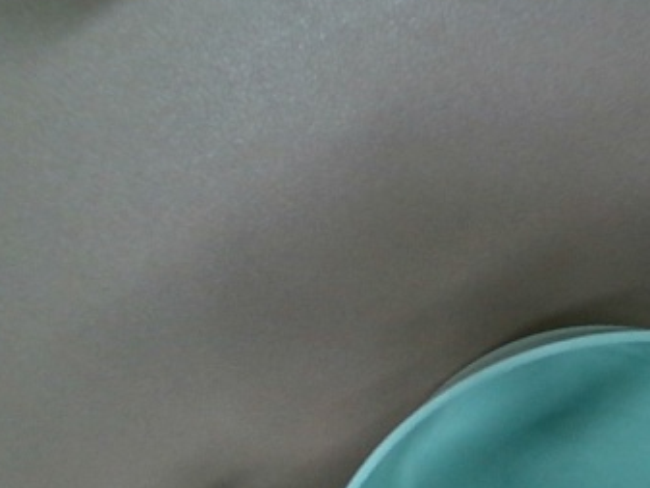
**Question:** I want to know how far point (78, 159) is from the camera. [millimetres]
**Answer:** About 164 millimetres

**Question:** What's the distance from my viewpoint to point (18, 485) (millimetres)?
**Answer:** About 182 millimetres

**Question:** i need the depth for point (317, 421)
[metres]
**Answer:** About 0.168 metres

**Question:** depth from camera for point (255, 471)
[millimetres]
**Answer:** About 173 millimetres

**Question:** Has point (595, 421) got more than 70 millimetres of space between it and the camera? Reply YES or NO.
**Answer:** YES

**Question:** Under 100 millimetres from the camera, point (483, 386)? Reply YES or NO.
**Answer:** NO

